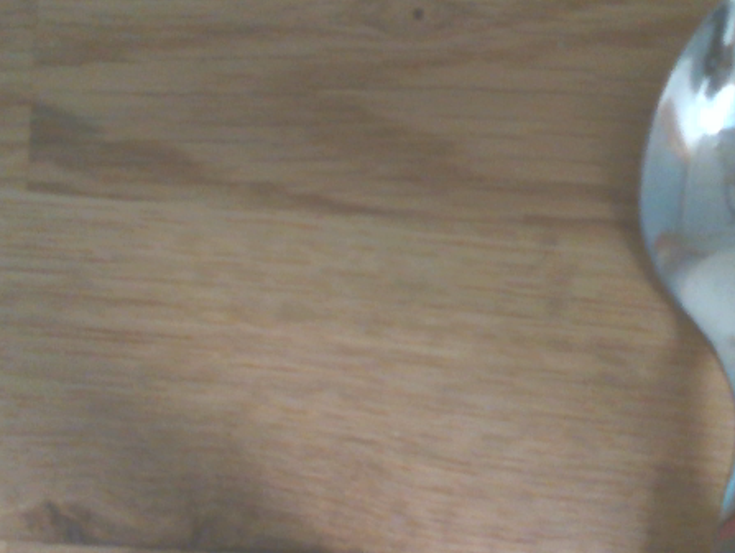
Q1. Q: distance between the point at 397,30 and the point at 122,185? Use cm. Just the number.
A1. 4.4

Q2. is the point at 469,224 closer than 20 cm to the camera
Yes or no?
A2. yes

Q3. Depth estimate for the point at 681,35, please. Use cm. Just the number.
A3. 14.0

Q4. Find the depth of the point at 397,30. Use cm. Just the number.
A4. 14.0

